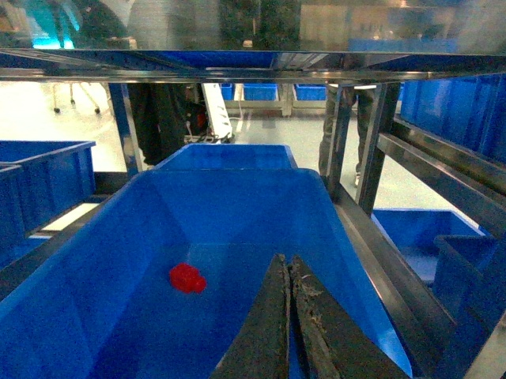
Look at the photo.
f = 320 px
How wide is the small red plastic block at (186,279) where the fingers would close on it? Roughly is fine. Say it as you would aloud.
Answer:
six centimetres
Estimate, in the real 3D scene, the distance from the blue box at (83,300) to the small red plastic block at (186,279). Roughly is fine. Say it as you would aloud.
Answer:
seventeen centimetres
